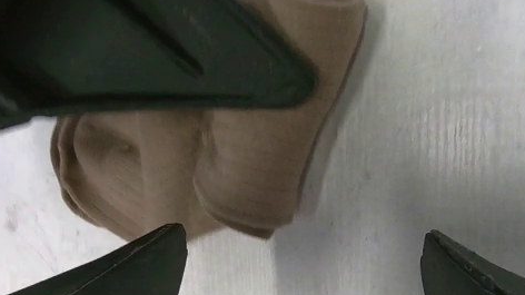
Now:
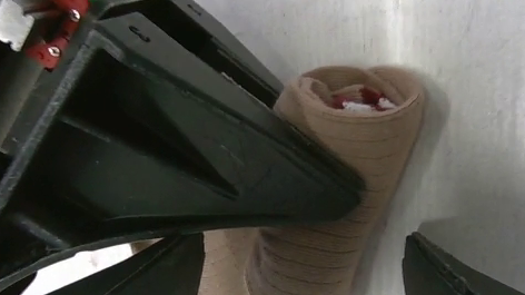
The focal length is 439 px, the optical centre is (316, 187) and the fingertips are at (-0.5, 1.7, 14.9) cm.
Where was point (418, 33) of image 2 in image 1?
out of view
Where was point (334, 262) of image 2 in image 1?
[287, 153]
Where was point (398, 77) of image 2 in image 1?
out of view
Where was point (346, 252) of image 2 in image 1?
[298, 144]
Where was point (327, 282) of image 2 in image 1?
[280, 173]
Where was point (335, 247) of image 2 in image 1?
[289, 138]
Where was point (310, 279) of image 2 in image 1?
[264, 170]
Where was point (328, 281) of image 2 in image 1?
[281, 172]
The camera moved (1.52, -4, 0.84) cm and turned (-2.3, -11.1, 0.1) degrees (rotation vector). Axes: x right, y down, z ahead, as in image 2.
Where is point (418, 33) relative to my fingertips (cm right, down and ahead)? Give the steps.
In image 1: out of view, so can't triangulate
Estimated depth ≈ 14.0 cm
Right of the camera = (x - centre x) · depth / focal length = (418 - 316) · 14.0 / 439 = 3.3 cm
Down from the camera = (y - centre y) · depth / focal length = (33 - 187) · 14.0 / 439 = -4.9 cm
Offset = (right, down, depth) - fingertips = (3.3, -4.9, 14.0) - (-0.5, 1.7, 14.9) = (3.8, -6.6, -0.9) cm
Between the fingers? no
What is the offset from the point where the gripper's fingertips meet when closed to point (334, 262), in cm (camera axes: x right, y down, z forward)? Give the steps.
In image 1: (287, 153)
Lens distortion: small
Without the rotation = (287, 153) rotated by (2.3, 11.1, -0.1) degrees = (372, 135)
Disparity in y = 135 - 262 = -127 px
Pixels from centre = 135 - 187 = -52 px
Depth = (focal length · move down - pixels from centre · move ahead) / disparity = (439 · (-4) - (-52) · 0.84) / (-127) = (-1756 - (-43.68)) / (-127) = -1712.32 / (-127) = 13.5 cm
Right of the camera = (x - centre x) · depth / focal length = (334 - 316) · 13.5 / 439 = 0.6 cm
Down from the camera = (y - centre y) · depth / focal length = (262 - 187) · 13.5 / 439 = 2.3 cm
Offset = (right, down, depth) - fingertips = (0.6, 2.3, 13.5) - (-0.5, 1.7, 14.9) = (1.1, 0.6, -1.4) cm
Between the fingers? yes
